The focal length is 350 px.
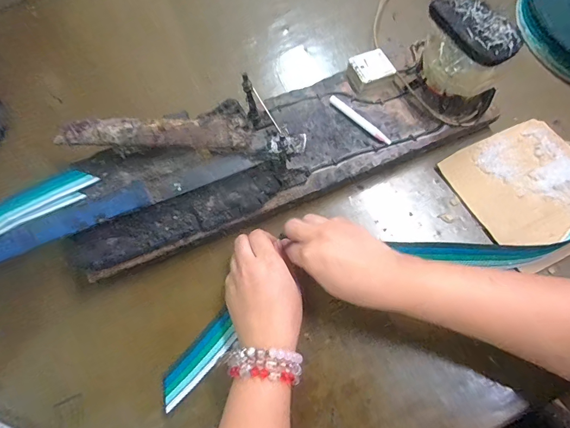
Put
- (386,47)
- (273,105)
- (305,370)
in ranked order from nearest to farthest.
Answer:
(305,370) → (273,105) → (386,47)

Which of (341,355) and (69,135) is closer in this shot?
(341,355)

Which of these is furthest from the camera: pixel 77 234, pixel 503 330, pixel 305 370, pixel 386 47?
pixel 386 47

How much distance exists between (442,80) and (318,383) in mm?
353

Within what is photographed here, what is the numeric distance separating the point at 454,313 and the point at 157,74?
1.828 ft

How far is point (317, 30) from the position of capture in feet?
1.822

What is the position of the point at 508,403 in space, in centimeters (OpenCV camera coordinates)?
(19.9, 16.9, 31.0)

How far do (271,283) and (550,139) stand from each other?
0.387 m

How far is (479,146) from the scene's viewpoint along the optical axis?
43.2 centimetres

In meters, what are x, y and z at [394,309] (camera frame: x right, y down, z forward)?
(0.093, 0.081, 0.296)

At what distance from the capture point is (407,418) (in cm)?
31.5

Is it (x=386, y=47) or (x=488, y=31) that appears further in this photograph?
(x=386, y=47)

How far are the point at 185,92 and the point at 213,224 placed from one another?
272 mm

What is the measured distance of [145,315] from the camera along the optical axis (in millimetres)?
378

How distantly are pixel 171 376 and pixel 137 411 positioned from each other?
0.043 metres

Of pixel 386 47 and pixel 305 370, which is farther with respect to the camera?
pixel 386 47

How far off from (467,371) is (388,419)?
3.46 inches

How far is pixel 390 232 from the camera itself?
15.56 inches

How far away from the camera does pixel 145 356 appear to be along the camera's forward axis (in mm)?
361

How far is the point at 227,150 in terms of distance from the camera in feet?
1.216

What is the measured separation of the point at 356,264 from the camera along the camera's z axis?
0.305 meters

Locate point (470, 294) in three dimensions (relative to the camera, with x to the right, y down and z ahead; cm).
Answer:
(15.0, 6.5, 28.2)

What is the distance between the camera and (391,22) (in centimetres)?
55.1
